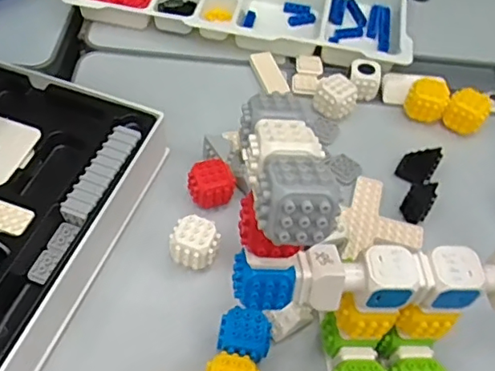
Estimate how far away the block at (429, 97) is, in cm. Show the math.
Edges: (404, 100), (449, 100)
Real size ≈ 4.5 cm
Size in the image = 449 − 404 = 45 px
Focal length ≈ 570 px
Depth = focal length × real size ÷ size in the image = 570 × 4.5 ÷ 45 = 57.0 cm
